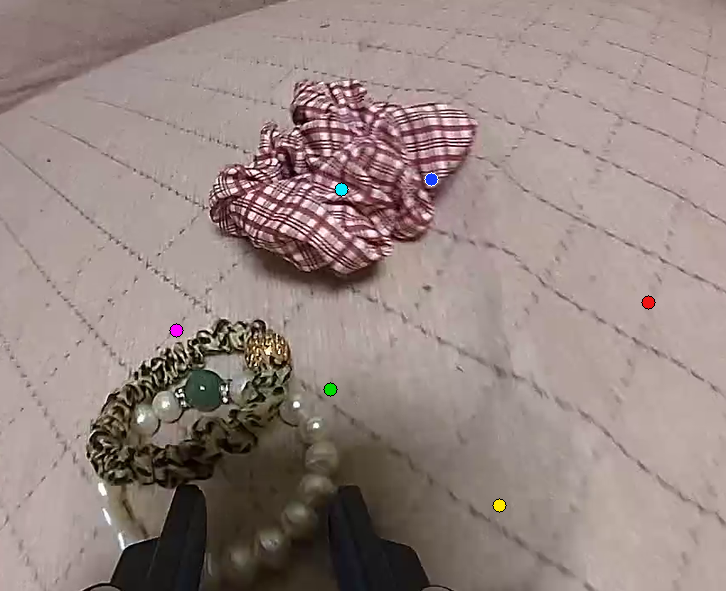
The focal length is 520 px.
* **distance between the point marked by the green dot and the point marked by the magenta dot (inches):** 2.4
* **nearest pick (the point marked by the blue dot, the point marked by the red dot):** point marked by the red dot
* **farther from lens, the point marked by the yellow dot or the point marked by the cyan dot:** point marked by the cyan dot
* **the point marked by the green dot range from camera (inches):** 5.6
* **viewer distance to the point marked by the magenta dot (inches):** 6.6
